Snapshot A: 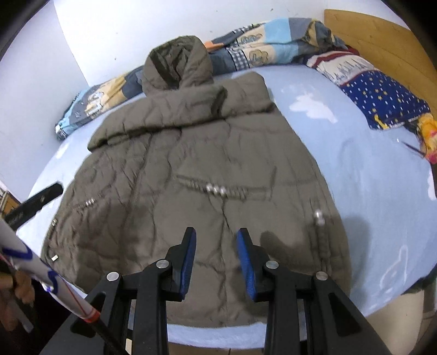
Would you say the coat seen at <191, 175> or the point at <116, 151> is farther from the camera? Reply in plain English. As for the coat seen at <191, 175> and the point at <116, 151>, the farther away is the point at <116, 151>.
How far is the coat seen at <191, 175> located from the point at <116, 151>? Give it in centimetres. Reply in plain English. The vector from the coat seen at <191, 175> to the point at <116, 151> has a length of 22.3 centimeters.
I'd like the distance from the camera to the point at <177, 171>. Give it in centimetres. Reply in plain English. From the lens, the point at <177, 171> is about 24.4 centimeters away.
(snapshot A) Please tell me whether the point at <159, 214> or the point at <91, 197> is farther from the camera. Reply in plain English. Of the point at <159, 214> and the point at <91, 197>, the one sitting further away is the point at <91, 197>.
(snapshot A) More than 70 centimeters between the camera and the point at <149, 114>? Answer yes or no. No.
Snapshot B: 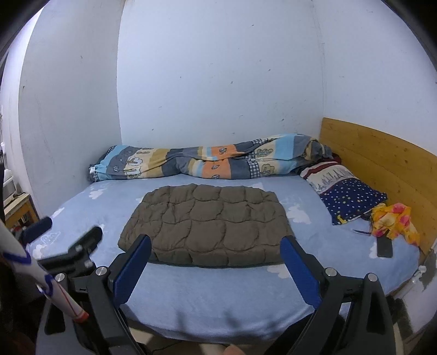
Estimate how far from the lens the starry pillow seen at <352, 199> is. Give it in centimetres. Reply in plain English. The estimated depth of the starry pillow seen at <352, 199> from the camera is 55.5 centimeters.
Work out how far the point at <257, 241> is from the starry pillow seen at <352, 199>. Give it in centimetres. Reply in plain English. A straight line from the point at <257, 241> to the starry pillow seen at <352, 199> would be 54.4 centimeters long.
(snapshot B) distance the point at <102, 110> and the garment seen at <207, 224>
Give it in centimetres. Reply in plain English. Taking depth into account, the point at <102, 110> and the garment seen at <207, 224> are 133.0 centimeters apart.
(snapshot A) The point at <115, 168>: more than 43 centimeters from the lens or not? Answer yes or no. No.
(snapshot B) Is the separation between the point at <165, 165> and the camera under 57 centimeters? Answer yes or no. No.
